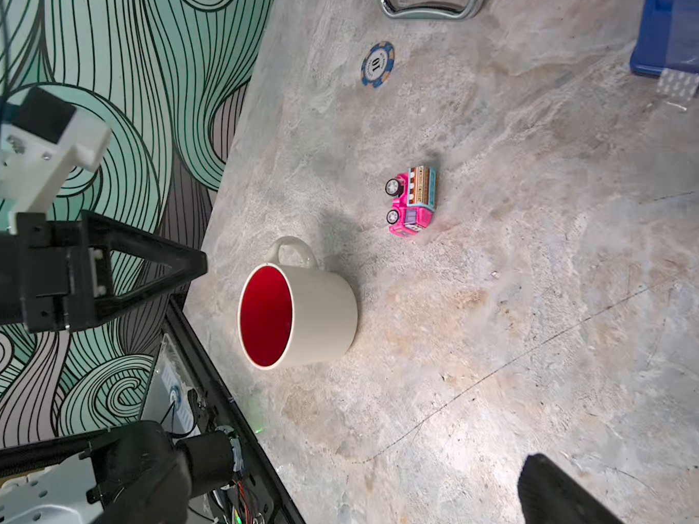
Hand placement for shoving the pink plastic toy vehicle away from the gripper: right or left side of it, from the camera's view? left
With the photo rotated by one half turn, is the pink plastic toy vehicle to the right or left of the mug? left
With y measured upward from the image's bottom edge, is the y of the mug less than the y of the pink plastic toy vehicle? yes
